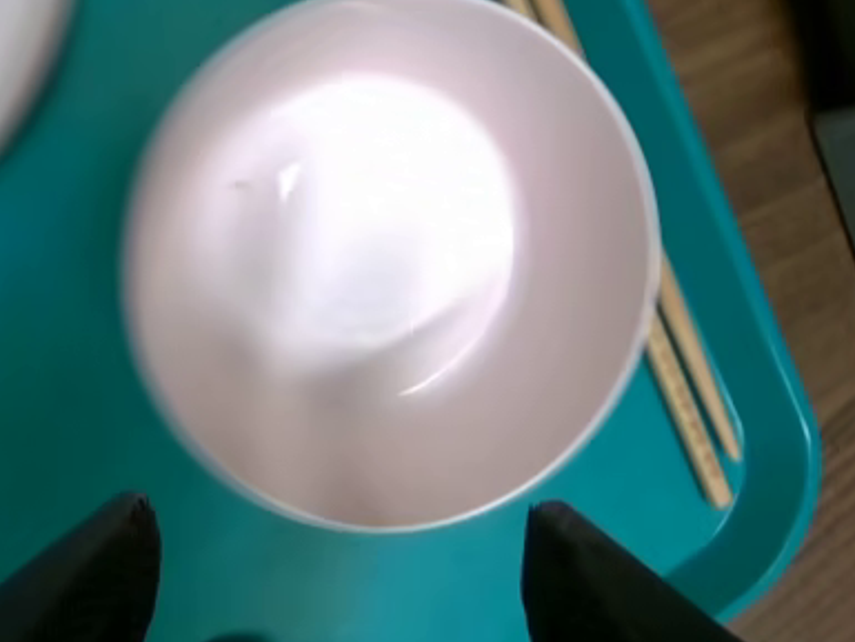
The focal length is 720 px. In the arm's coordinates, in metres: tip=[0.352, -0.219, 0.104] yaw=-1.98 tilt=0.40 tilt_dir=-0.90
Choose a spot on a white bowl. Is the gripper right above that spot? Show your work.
White bowl: at (394, 252)
Going straight down, the gripper lands at: (263, 355)
Error right in the picture: about 0.037 m
Error up in the picture: about 0.029 m
Picture right, in the arm's axes = (cos(yaw), sin(yaw)) = (cos(-1.98), sin(-1.98)) = (-0.398, -0.917)
Picture up, in the arm's axes = (-sin(yaw), cos(yaw)) = (0.917, -0.398)
Move = error right * picture right + error up * picture up = 0.037 * (-0.398, -0.917) + 0.029 * (0.917, -0.398) = (0.012, -0.045) m
Goal = tip + move = (0.352, -0.219) + (0.012, -0.045) = (0.364, -0.264) m
Distance to move = sqrt(0.012^2 + (-0.045)^2) = 0.047 m
Lined up (within 0.02 m)? 0.047 >= 0.02, so no
